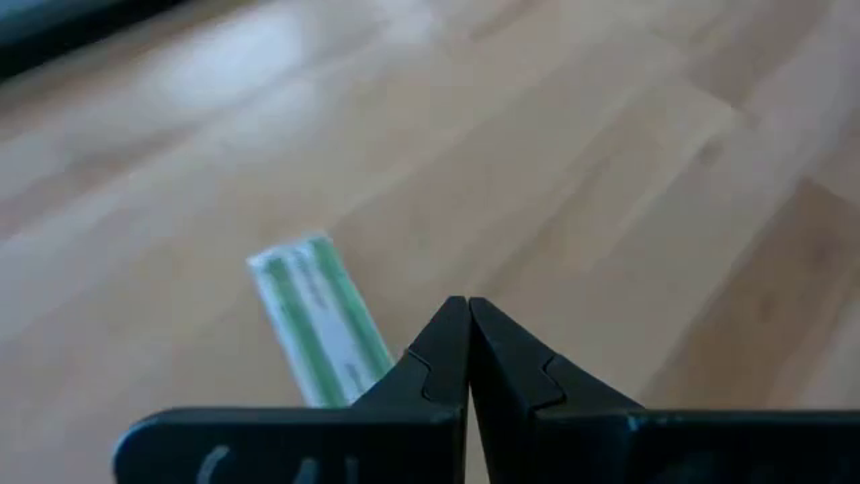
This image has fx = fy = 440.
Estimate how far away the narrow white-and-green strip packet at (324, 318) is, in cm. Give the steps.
Physical size ≈ 3.5 cm
Edges: (279, 339), (363, 302)
Size in pixels = √((363 − 279)² + (339 − 302)²) = 92 px
Depth = focal length × physical size / size in pixels = 440 × 3.5 / 92 = 16.7 cm
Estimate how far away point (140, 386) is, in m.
0.16
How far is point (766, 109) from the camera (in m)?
0.24
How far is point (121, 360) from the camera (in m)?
0.16
